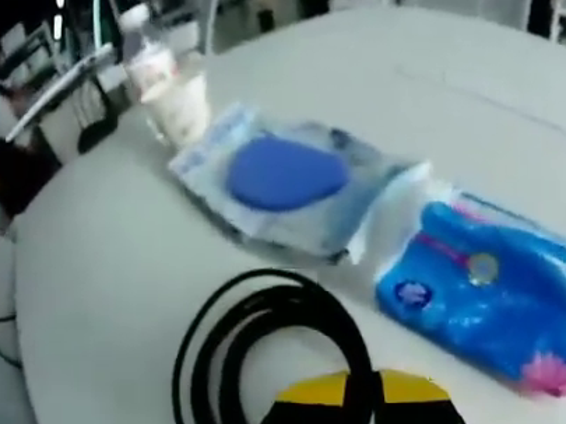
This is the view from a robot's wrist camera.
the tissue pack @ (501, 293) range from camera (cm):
12.2
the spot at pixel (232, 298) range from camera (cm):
17.9
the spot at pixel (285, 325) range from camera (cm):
15.4
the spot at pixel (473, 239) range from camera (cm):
13.3
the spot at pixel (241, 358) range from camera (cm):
14.4
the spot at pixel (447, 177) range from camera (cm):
20.1
